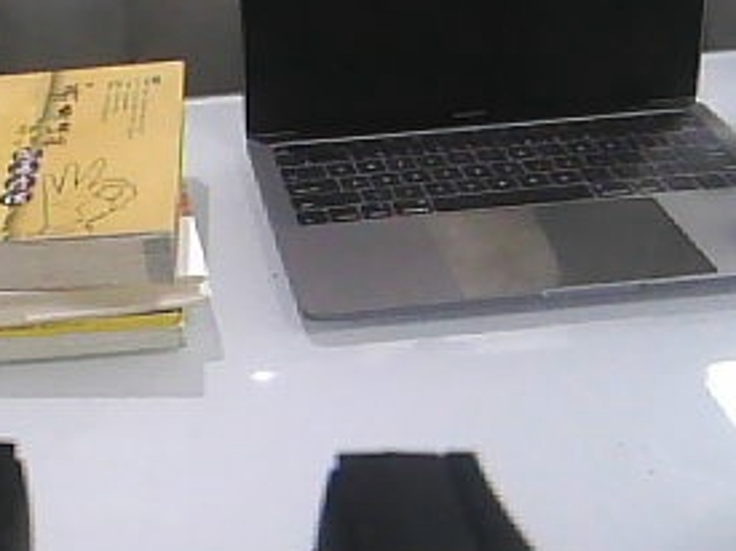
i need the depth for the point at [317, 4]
The point at [317, 4] appears at a camera distance of 0.820 meters.
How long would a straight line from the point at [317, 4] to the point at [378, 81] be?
The point at [317, 4] and the point at [378, 81] sit about 0.066 meters from each other.
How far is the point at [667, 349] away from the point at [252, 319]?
The Euclidean distance from the point at [667, 349] to the point at [252, 319] measures 0.205 meters.
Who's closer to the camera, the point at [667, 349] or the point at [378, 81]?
Depth-wise, of the point at [667, 349] and the point at [378, 81], the nearer is the point at [667, 349].
